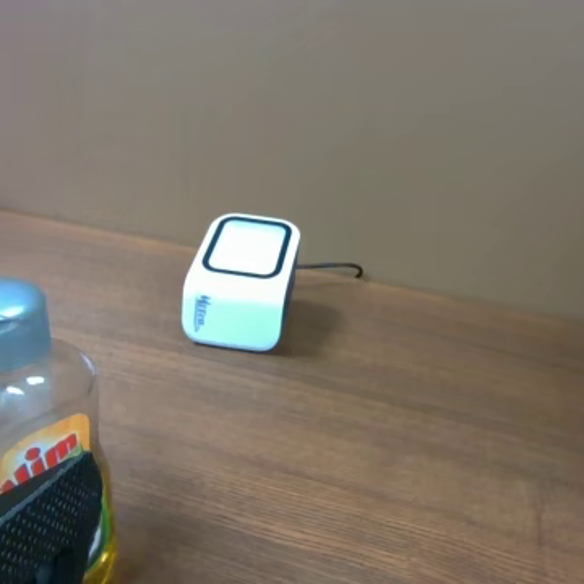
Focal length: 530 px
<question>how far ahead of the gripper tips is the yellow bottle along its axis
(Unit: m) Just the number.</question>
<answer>0.088</answer>
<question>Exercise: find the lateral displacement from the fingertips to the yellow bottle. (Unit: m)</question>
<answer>left by 0.128</answer>
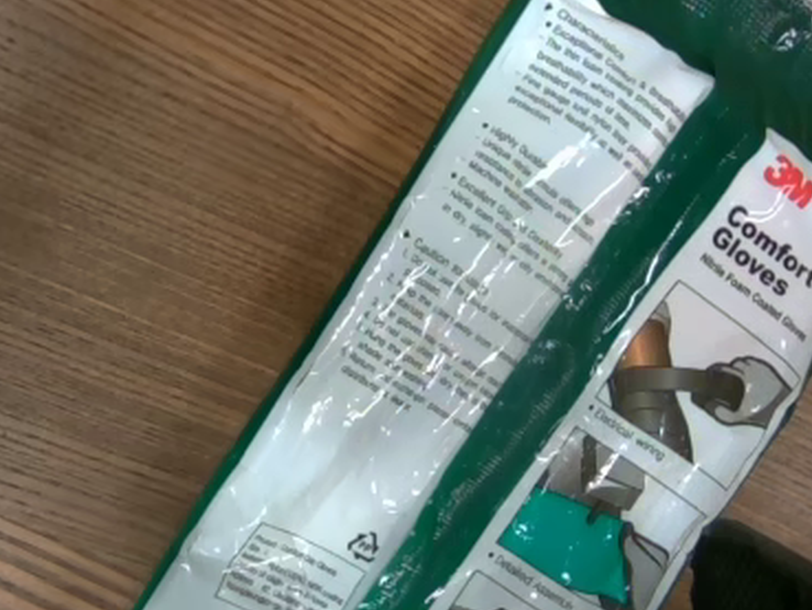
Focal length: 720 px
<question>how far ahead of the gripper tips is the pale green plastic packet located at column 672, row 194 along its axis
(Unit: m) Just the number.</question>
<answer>0.111</answer>
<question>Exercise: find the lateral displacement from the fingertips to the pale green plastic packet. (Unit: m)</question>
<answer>right by 0.090</answer>
